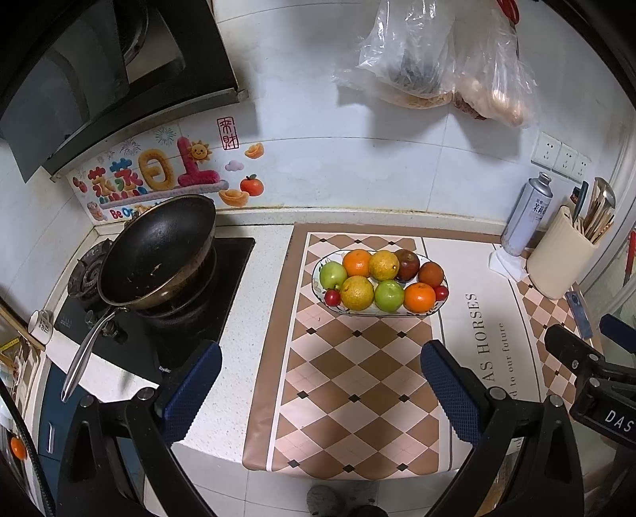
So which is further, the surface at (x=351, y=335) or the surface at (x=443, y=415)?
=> the surface at (x=351, y=335)
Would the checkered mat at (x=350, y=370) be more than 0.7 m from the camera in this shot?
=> no
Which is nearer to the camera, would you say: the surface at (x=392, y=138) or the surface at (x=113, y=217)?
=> the surface at (x=392, y=138)
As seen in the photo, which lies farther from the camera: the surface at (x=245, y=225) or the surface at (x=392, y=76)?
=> the surface at (x=245, y=225)
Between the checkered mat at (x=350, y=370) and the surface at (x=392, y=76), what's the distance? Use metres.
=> 0.467 m
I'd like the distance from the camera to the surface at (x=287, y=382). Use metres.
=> 0.378 m
